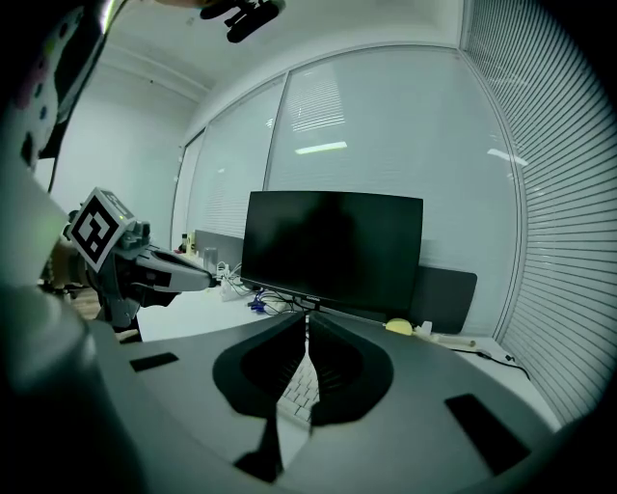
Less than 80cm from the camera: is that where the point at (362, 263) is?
yes
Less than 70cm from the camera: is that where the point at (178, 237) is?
no
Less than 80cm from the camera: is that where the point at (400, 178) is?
yes
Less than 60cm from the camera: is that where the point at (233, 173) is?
no
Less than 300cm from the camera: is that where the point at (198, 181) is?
yes
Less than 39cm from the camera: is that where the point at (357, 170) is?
no
